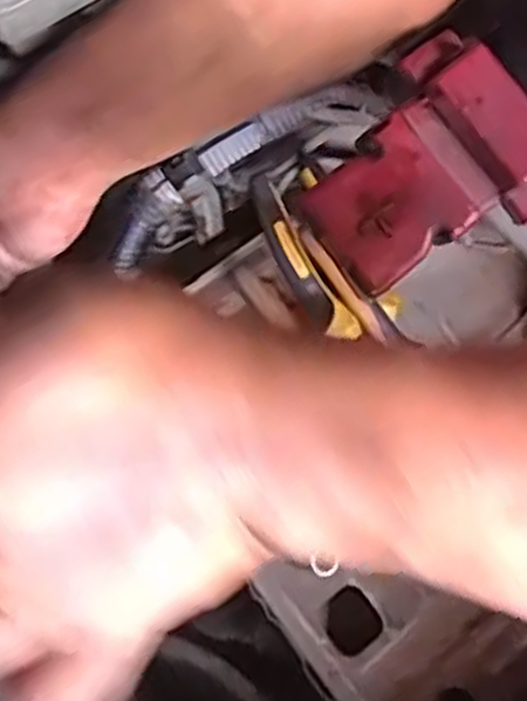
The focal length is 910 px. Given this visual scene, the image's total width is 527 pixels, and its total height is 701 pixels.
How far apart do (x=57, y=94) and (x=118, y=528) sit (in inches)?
8.79

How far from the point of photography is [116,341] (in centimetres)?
24.6

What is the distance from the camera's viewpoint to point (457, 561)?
237 mm

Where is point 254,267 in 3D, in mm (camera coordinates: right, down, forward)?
(-5, -51, 555)

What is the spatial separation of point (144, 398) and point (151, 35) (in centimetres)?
19.6

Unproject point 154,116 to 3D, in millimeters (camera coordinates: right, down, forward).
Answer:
(-48, -103, 393)

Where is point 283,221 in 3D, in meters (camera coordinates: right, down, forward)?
(0.012, -0.075, 0.524)

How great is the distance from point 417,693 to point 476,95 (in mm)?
310

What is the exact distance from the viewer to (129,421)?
0.238m

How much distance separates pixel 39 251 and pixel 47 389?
23.6 centimetres

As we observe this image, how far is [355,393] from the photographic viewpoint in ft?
0.774

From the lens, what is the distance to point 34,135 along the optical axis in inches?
15.67

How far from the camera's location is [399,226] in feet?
1.109

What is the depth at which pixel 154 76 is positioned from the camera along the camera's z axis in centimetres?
38.0

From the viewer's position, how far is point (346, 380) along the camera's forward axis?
23.8 cm

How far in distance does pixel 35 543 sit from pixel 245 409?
0.062 m

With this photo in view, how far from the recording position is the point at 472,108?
0.340m

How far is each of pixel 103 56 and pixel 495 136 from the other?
0.560 ft
